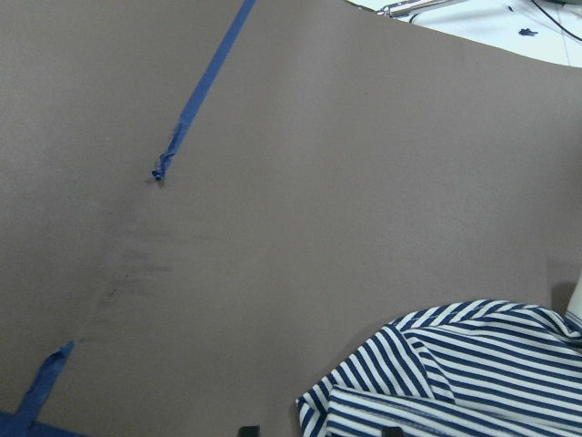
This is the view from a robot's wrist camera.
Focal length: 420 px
closer to camera: the spot at pixel column 205, row 227 or the spot at pixel column 481, row 131?
The spot at pixel column 205, row 227.
What distance is the spot at pixel column 80, row 112 from the camera at? Spell it out.
Eleven inches.
Estimate the camera's range to the spot at pixel column 340, row 291. Spell it out.
Ten inches.
Depth estimate for the spot at pixel column 289, row 306, please. Spell it out.
Nine inches.
Measure the straight-line distance from the spot at pixel column 80, row 112 to the spot at pixel column 289, row 306. Spell it out.
Eight inches.
